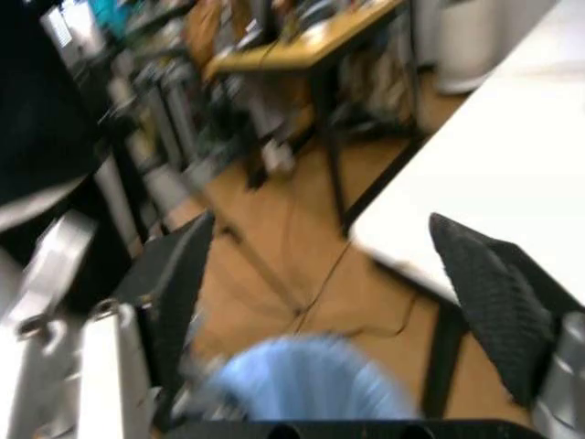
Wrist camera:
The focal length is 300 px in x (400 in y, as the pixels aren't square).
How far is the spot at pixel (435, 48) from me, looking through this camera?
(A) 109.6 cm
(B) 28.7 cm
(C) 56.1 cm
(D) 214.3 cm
D
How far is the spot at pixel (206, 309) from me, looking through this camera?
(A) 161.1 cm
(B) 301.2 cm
A
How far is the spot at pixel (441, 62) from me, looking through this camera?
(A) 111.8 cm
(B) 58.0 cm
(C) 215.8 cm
C
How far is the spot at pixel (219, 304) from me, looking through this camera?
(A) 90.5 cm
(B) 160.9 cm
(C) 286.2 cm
B
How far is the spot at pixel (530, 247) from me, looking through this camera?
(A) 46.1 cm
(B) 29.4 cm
B
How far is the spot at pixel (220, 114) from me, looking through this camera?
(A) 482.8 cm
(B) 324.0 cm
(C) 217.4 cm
C
